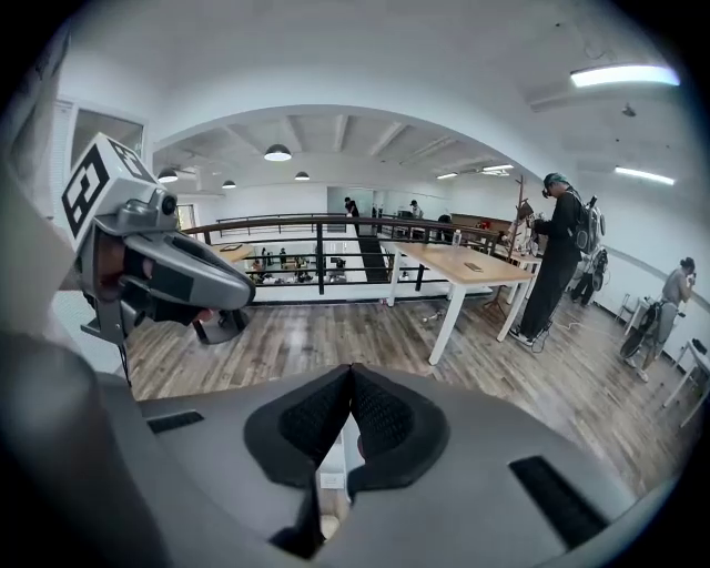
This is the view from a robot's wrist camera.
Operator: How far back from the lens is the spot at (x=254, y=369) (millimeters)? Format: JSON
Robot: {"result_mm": 1079}
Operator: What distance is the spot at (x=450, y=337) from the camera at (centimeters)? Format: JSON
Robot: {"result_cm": 147.3}
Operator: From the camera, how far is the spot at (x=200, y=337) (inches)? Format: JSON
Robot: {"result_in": 49.3}
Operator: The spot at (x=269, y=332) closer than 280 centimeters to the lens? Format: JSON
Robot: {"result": true}
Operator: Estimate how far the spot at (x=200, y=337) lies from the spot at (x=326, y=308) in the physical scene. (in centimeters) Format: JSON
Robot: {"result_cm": 136.2}
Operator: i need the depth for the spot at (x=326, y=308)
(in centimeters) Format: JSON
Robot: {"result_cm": 190.1}
